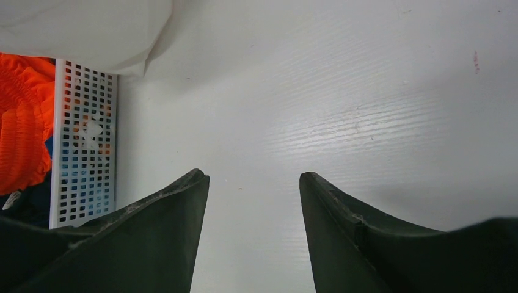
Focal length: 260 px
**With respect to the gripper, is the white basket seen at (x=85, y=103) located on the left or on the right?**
Left.

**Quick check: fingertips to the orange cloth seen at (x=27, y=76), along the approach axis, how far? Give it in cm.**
Approximately 23.2 centimeters.

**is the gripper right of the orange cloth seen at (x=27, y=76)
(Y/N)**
Y.

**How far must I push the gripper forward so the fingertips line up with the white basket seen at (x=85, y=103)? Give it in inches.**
Approximately 8.5 inches.

